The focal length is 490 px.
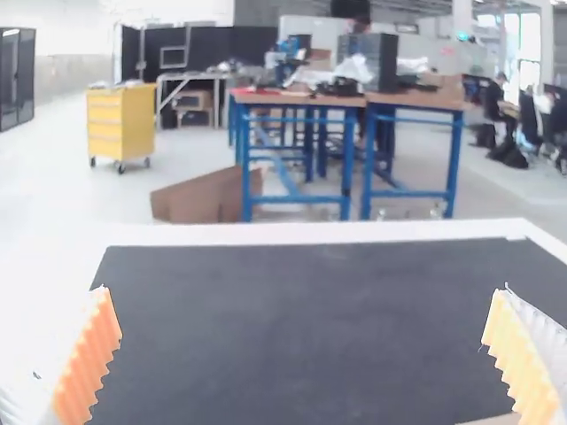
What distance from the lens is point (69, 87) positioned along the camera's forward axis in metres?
7.21

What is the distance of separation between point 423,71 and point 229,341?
3208mm

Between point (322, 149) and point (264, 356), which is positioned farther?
point (322, 149)

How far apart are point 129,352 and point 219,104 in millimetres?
6361

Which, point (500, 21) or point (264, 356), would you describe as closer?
point (264, 356)

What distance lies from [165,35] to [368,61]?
181.97 inches

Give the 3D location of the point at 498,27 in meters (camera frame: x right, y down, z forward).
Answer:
(3.131, -3.160, 6.780)

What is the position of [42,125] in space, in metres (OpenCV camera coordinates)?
(-4.430, -1.615, 6.941)

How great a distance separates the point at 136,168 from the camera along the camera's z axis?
4444 millimetres

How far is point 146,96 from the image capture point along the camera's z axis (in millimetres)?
4361

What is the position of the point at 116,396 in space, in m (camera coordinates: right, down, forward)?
(-0.226, 0.209, 0.509)

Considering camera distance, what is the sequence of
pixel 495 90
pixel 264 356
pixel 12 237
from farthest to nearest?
pixel 495 90 → pixel 12 237 → pixel 264 356

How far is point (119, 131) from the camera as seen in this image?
4.20 meters

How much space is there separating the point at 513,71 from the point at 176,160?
17.225 feet

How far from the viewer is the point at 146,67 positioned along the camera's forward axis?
21.865ft

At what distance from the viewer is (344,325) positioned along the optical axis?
71.7 centimetres

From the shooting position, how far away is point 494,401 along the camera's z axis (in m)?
0.53

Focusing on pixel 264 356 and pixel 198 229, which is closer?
pixel 264 356

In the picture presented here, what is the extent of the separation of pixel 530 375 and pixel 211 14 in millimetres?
7954

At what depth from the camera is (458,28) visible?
7082 mm

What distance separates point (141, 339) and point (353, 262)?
0.45 m

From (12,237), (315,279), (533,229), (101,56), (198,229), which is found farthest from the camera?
(101,56)

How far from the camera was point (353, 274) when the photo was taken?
35.05 inches
